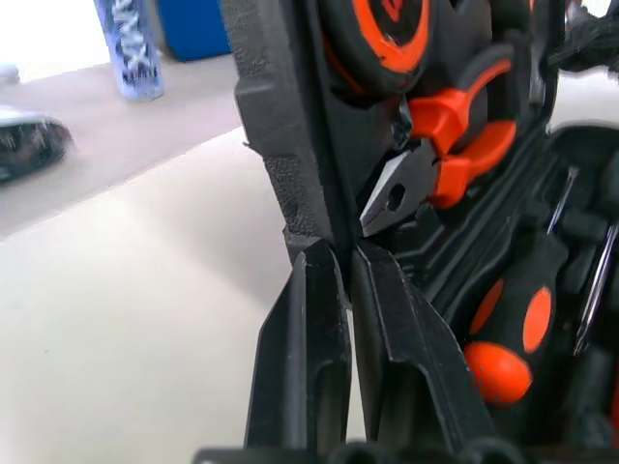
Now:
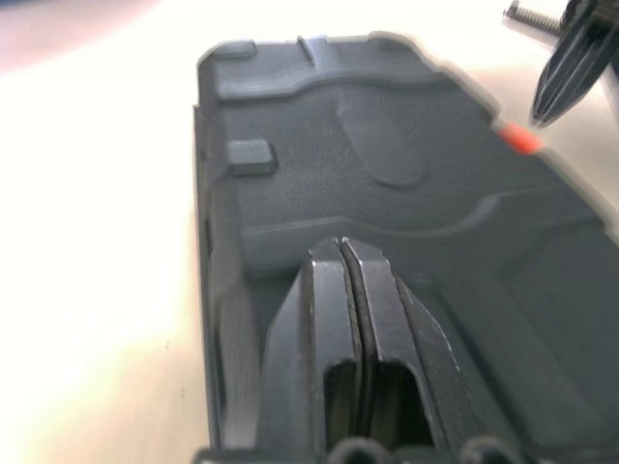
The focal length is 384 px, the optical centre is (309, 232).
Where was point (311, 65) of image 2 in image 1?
hidden
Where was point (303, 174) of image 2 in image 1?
hidden
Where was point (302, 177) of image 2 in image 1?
hidden
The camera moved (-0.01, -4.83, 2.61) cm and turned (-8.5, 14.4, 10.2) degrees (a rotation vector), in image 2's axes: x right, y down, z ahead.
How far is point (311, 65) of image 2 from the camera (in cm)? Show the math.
Same point in image 1: hidden, so can't triangulate
Depth: about 17.3 cm
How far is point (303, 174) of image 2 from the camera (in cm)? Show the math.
Same point in image 1: hidden, so can't triangulate
Depth: about 12.5 cm
